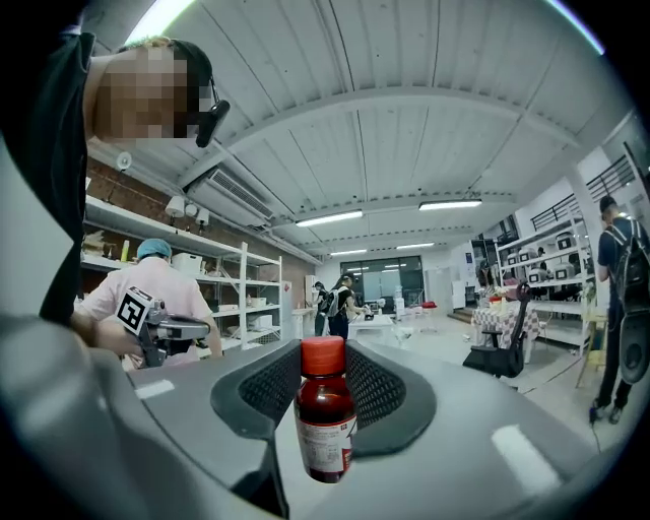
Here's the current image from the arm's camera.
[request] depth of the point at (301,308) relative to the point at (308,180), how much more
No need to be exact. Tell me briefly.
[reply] Looks like 3.0 metres.
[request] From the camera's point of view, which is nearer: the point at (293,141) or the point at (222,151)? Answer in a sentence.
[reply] It's the point at (222,151).
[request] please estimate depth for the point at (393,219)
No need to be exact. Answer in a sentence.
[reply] The depth is 3.5 metres.
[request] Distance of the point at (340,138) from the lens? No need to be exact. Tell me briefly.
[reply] Somewhere near 1.5 metres.
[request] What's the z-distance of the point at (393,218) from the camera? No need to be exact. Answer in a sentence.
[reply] Its depth is about 3.5 metres.
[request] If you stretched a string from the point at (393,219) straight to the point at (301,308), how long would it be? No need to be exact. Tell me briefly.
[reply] roughly 4.0 metres
